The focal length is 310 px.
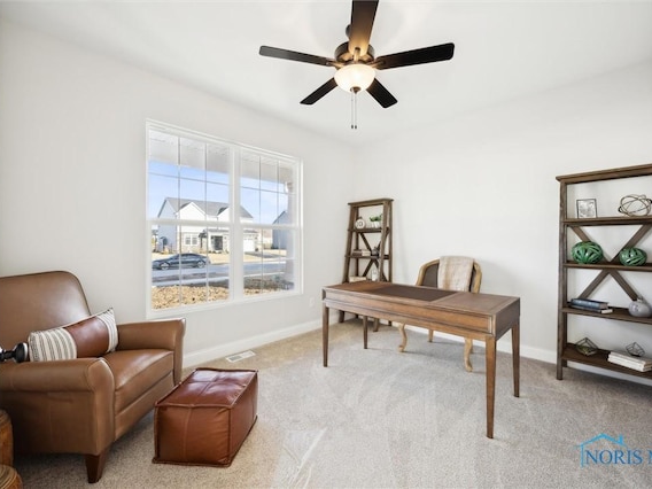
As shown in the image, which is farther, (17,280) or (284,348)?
(284,348)

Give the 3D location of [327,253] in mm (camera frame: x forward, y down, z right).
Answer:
(4403, 124, 31)

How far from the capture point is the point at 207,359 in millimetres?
3118

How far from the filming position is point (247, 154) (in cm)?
358

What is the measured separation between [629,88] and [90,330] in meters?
4.53

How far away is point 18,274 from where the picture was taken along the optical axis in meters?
2.20

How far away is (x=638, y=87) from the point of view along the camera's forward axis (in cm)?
254

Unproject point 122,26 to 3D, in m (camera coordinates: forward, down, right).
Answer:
(2.25, -1.55, -1.45)

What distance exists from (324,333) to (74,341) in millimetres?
1833

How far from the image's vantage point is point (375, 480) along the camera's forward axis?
5.16 feet

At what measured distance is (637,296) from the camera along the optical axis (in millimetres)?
2491

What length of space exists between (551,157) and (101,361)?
391 centimetres

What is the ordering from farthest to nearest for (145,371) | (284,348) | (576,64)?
(284,348), (576,64), (145,371)

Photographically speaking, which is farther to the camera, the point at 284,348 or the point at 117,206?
the point at 284,348

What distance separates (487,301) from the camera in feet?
7.32

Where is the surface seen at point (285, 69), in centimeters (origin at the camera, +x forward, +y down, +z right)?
(270, -152, -35)

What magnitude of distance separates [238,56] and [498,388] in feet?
11.3

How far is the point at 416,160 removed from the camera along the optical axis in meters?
4.06

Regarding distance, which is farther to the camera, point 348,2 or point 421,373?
point 421,373

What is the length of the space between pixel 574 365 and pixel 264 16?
389cm

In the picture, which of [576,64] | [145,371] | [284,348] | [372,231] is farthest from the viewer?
[372,231]

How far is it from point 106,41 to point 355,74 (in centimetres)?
196

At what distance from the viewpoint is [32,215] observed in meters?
2.27
